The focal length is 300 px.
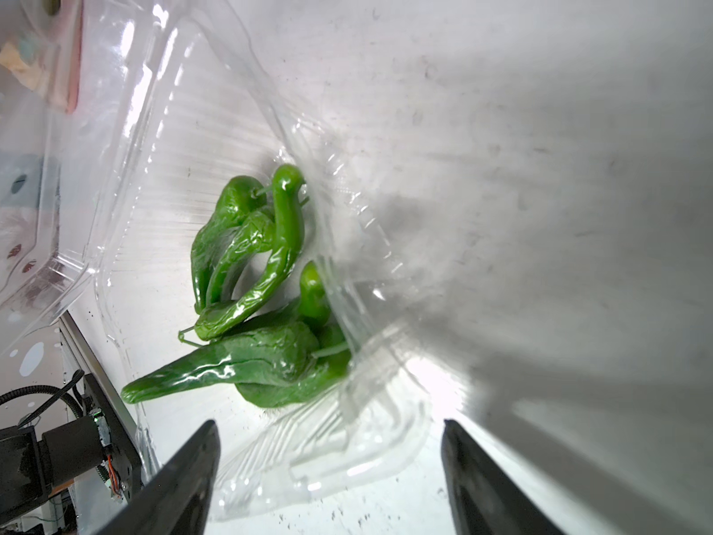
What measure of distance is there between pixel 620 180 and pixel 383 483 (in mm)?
132

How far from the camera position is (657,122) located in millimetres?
74

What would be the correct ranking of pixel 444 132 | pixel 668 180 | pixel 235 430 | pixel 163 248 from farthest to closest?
pixel 163 248, pixel 235 430, pixel 444 132, pixel 668 180

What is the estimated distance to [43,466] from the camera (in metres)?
0.31

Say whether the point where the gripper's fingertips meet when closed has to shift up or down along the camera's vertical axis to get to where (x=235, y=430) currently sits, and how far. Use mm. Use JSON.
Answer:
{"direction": "down", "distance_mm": 55}

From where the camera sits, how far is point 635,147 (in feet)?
0.25

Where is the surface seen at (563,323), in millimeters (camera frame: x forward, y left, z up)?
(90, -57, -15)

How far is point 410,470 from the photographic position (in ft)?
0.41

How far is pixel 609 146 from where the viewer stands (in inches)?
3.11

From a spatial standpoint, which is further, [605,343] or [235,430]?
[235,430]

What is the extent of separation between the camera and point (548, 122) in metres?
0.09

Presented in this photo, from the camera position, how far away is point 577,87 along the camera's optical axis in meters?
0.08

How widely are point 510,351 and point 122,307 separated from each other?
378mm

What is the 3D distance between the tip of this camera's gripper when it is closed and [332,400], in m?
0.05

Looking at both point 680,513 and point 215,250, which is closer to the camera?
point 680,513

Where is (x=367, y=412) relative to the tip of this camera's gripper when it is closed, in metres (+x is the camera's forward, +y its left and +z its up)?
(0.034, -0.012, -0.007)

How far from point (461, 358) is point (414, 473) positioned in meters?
0.05

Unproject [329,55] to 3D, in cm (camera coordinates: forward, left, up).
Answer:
(11.9, 1.2, 8.0)

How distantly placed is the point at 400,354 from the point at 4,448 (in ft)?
1.45

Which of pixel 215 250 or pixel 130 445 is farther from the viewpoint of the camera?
pixel 130 445

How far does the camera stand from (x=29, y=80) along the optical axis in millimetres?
357

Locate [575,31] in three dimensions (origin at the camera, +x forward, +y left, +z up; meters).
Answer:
(0.079, -0.054, 0.055)

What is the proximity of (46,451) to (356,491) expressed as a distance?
1.351 feet

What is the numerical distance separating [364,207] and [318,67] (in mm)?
58

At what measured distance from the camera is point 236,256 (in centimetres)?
13.1

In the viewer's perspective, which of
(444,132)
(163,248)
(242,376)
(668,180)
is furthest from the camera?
(163,248)

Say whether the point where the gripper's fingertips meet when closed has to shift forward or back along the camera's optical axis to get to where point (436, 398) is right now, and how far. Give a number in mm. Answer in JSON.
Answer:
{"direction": "forward", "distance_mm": 19}
